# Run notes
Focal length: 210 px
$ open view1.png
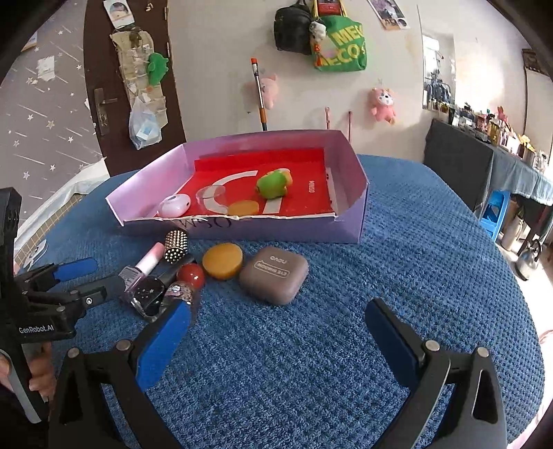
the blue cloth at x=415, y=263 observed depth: 7 inches
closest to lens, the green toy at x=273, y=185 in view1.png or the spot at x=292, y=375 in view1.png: the spot at x=292, y=375 in view1.png
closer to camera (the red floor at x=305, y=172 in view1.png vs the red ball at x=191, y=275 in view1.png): the red ball
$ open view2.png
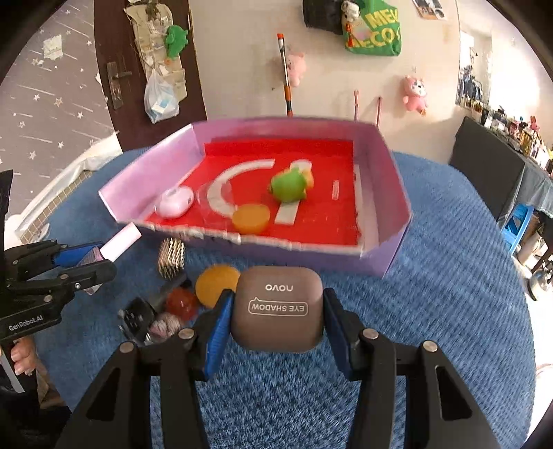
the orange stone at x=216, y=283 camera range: 6 inches
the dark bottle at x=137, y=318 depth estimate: 5 inches
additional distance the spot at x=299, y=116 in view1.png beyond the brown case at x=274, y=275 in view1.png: 41 inches
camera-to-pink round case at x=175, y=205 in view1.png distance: 10 inches
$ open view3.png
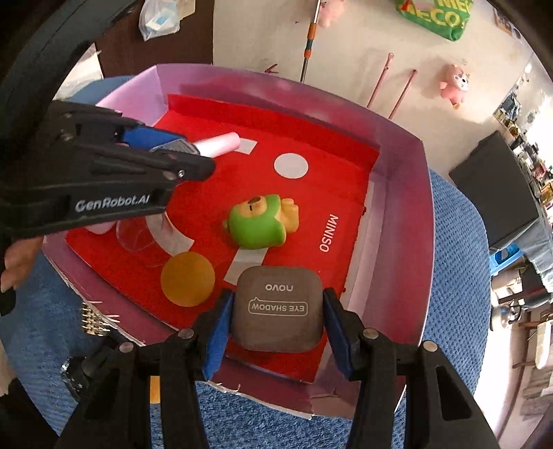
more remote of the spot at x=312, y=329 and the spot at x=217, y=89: the spot at x=217, y=89
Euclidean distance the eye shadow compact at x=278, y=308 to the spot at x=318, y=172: 5 inches
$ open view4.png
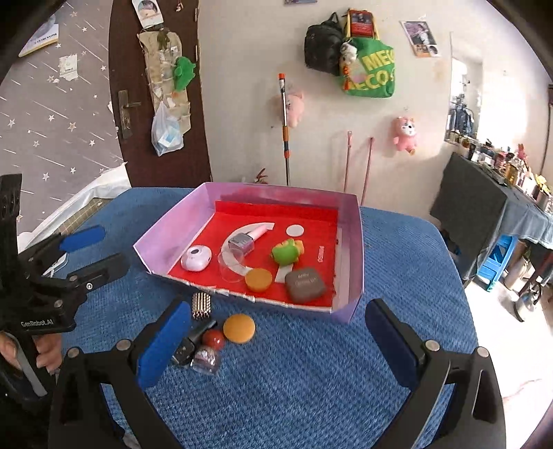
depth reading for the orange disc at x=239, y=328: 9 inches
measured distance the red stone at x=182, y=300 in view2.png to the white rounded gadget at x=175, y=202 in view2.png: 5 inches
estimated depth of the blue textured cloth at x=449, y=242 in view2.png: 7 inches
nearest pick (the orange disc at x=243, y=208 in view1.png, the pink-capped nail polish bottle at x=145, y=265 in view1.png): the pink-capped nail polish bottle
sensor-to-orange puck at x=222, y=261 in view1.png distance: 7 inches
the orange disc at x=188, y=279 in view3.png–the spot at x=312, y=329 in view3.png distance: 3 inches
